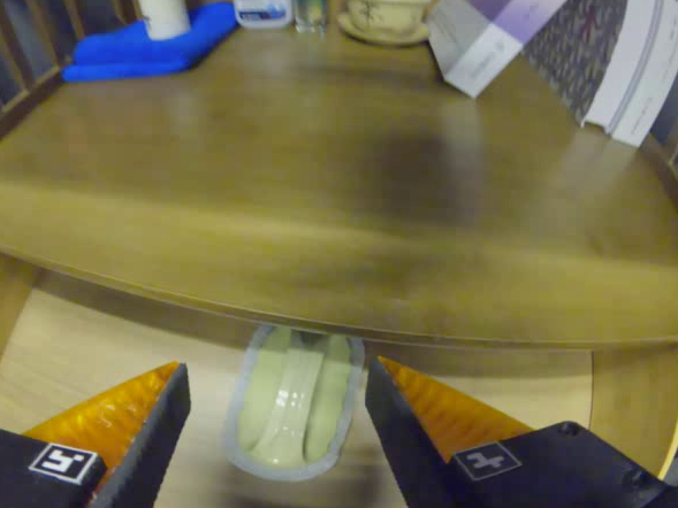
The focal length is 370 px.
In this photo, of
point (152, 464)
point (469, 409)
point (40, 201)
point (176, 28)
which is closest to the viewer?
point (152, 464)

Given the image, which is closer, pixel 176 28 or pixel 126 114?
pixel 126 114

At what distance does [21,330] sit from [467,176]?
0.348 metres

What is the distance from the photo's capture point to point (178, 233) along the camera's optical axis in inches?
6.08

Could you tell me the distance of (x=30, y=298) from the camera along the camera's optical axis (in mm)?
231

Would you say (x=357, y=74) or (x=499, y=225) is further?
(x=357, y=74)

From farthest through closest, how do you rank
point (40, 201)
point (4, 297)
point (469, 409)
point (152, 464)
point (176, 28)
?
point (176, 28) → point (4, 297) → point (40, 201) → point (469, 409) → point (152, 464)

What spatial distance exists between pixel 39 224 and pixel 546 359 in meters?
0.350

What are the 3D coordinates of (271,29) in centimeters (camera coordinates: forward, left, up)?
(30.8, 6.1, 26.3)

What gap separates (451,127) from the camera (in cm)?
21.3

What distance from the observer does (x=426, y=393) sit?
116mm

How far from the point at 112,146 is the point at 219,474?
0.812 ft

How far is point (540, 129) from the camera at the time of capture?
0.720 feet

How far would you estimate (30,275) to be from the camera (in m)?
0.232

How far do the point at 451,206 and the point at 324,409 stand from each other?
146 millimetres

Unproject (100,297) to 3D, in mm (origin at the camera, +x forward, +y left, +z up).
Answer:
(245, 183, -43)

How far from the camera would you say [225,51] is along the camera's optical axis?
0.902 feet

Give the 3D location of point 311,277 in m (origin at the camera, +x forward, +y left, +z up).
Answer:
(0.146, 0.011, -0.011)

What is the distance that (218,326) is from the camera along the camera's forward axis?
244 millimetres

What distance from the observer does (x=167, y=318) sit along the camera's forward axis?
0.243 metres

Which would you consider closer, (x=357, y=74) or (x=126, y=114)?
(x=126, y=114)

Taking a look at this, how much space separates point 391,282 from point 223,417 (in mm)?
152

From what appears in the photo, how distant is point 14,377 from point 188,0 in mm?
471
